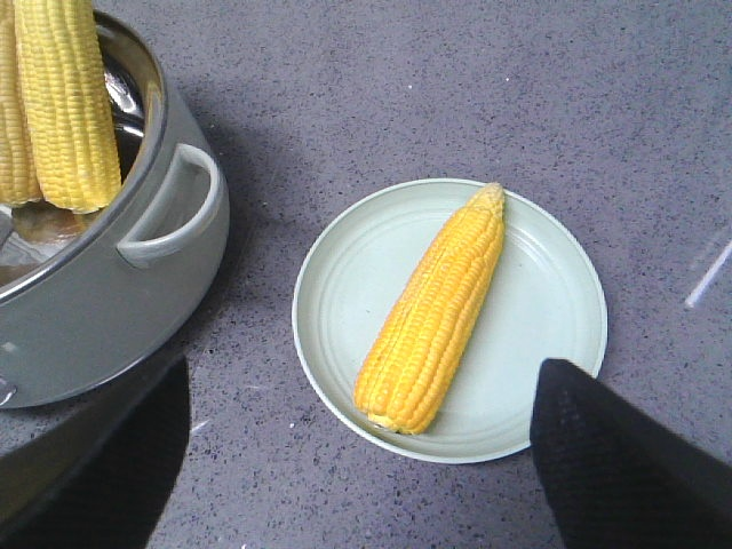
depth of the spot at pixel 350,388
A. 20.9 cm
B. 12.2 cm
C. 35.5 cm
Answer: C
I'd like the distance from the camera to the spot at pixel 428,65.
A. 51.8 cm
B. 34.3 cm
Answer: A
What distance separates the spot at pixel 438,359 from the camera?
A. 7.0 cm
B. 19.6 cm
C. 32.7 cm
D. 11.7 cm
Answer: C
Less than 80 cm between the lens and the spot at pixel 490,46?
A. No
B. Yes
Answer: B
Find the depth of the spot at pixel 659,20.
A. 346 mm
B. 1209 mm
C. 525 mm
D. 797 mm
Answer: C
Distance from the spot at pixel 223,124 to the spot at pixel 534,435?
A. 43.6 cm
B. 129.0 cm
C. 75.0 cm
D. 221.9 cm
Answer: A
